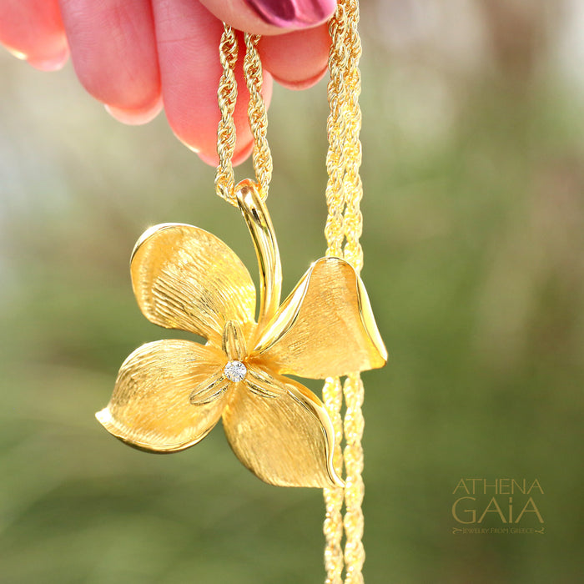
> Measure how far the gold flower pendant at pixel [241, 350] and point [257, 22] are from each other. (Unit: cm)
About 4.9 cm.
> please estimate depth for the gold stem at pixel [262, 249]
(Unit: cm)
About 15.0 cm.
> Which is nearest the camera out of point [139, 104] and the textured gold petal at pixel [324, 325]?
The textured gold petal at pixel [324, 325].
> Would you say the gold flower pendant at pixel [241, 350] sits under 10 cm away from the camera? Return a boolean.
False
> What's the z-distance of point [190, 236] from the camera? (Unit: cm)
About 15.0 cm.
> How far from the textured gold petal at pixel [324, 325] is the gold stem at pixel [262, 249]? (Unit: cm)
About 1.5 cm.
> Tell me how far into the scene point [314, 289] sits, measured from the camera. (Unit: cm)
About 14.5 cm.
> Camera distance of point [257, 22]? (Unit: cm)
About 14.0 cm.
